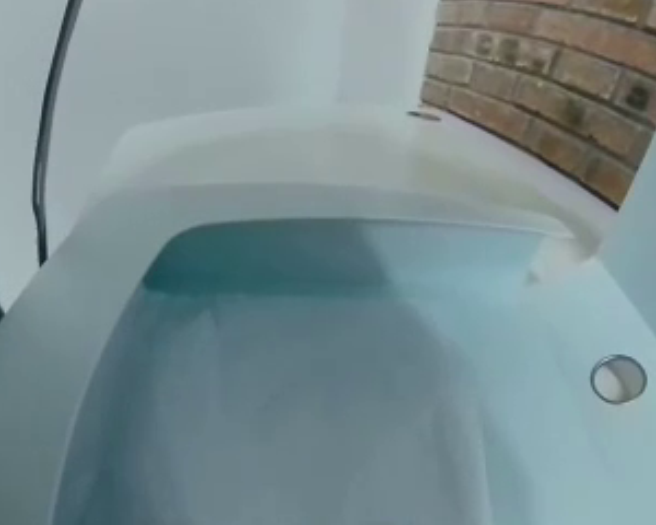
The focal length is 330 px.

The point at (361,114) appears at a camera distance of 583 mm.
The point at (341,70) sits 724 mm from the camera.
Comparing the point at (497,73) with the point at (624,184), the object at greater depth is the point at (497,73).
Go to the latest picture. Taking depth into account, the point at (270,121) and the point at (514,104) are 391 mm apart.
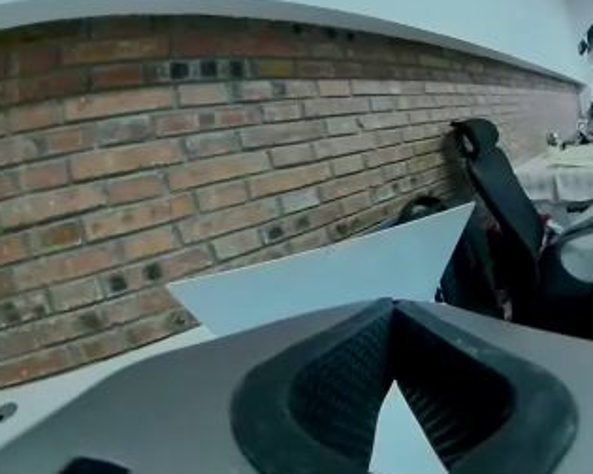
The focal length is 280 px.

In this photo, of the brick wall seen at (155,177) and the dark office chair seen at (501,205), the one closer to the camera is the brick wall.
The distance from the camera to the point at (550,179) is 1030 mm.
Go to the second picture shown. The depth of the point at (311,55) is 672 mm.
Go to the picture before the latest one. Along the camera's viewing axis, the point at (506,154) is 473 mm out.
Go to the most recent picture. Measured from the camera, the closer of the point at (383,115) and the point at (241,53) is the point at (241,53).
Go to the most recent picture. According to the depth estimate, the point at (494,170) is 838 mm from the camera.
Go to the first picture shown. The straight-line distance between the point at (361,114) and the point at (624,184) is 419 mm.
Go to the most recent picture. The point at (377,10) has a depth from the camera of 575 mm.
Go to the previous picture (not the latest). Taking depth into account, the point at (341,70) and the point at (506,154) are 421 mm apart.
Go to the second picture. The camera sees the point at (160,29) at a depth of 518 mm.
